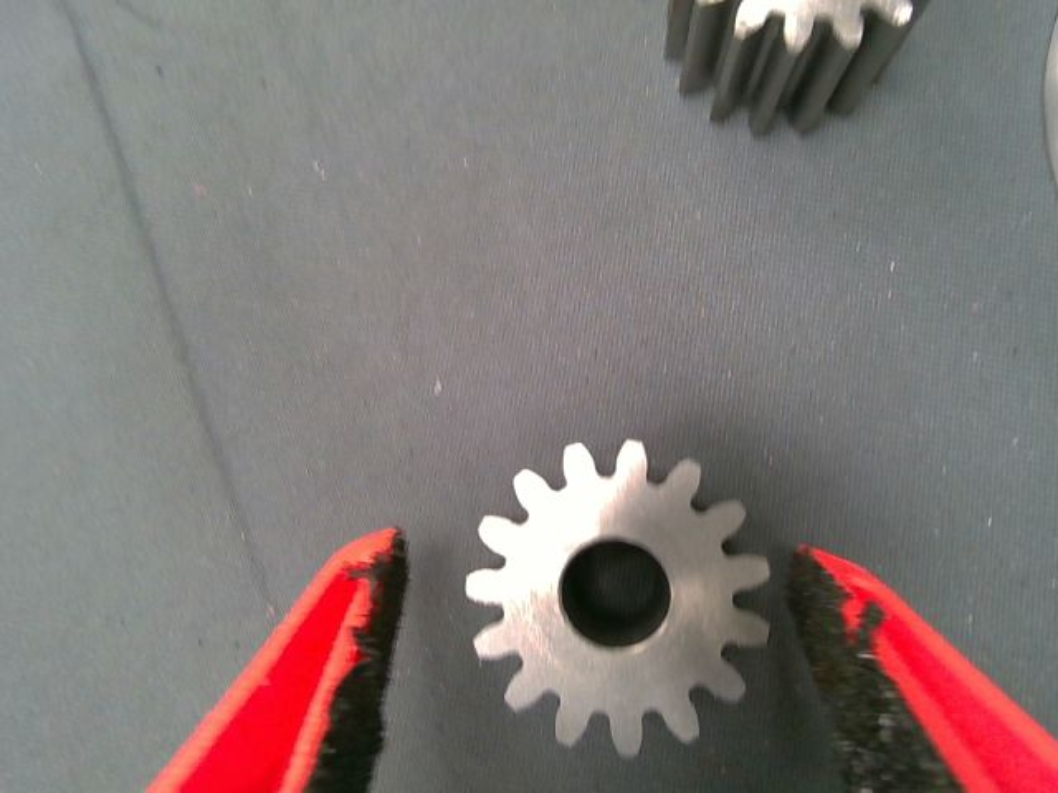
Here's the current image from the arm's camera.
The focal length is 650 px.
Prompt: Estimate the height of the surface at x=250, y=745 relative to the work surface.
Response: The surface at x=250, y=745 is 0.054m above the work surface.

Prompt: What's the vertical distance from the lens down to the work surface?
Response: The camera is 0.114m above the work surface.

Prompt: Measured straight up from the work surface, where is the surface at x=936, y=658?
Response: Measured up from the work surface, the surface at x=936, y=658 is at 0.037m.

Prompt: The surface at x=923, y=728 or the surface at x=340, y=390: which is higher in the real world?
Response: Of the surface at x=923, y=728 and the surface at x=340, y=390, the surface at x=923, y=728 is higher.

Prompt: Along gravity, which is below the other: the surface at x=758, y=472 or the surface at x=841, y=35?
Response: Of the surface at x=758, y=472 and the surface at x=841, y=35, the surface at x=758, y=472 is lower.

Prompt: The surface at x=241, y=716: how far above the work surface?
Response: Relative to the work surface, the height of the surface at x=241, y=716 is 0.053m.

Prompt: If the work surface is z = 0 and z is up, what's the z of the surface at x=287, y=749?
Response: Measured up from the work surface, the surface at x=287, y=749 is at 0.051m.

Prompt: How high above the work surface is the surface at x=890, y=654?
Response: The surface at x=890, y=654 is 0.035m above the work surface.

